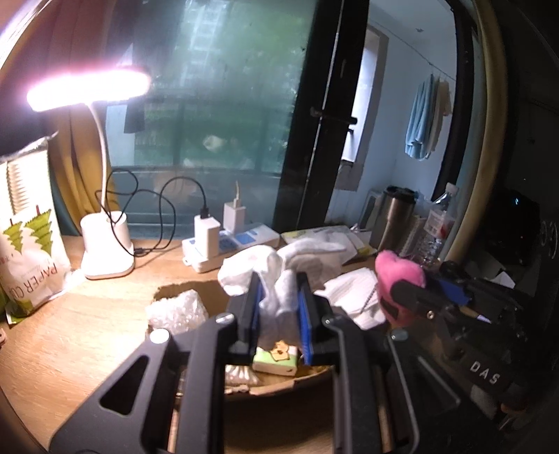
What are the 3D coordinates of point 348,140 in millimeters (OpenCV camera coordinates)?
(803, -956, 2184)

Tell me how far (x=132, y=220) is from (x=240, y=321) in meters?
0.402

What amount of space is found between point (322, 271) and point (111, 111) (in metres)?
0.479

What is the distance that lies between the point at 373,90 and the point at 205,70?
7.007 feet

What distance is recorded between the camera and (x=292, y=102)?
477 mm

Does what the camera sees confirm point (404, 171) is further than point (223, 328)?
Yes

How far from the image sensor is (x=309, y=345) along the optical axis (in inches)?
2.82

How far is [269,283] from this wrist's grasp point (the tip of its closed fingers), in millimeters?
24

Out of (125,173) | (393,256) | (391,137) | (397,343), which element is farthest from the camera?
(391,137)

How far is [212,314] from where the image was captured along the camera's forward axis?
243 mm

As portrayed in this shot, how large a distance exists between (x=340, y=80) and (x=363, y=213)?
227.8 cm

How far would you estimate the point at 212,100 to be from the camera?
40.4 centimetres

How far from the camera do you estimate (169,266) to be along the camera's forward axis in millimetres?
335

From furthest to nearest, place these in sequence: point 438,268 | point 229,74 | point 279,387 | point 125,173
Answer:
point 438,268, point 229,74, point 125,173, point 279,387

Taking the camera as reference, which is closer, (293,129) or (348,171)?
(293,129)

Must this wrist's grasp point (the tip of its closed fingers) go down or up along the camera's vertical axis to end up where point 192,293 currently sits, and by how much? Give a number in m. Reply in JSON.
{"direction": "down", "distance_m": 0.038}

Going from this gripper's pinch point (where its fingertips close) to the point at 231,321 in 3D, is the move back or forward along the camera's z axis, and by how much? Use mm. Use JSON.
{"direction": "back", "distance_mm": 53}

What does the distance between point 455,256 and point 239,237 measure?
2.762ft

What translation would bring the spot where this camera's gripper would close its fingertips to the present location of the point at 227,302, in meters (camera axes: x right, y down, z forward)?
(-0.061, 0.059, 0.116)

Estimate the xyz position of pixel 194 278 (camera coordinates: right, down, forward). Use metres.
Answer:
(-0.135, 0.087, 0.324)

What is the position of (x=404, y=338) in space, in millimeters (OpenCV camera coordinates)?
(48, 43, 62)

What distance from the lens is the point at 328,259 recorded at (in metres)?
0.137

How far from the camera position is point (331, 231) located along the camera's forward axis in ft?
1.562

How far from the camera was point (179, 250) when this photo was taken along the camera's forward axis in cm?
37.9

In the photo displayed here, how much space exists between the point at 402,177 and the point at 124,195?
263.1 centimetres

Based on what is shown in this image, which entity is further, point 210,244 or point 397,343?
point 210,244

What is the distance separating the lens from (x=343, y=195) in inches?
91.17
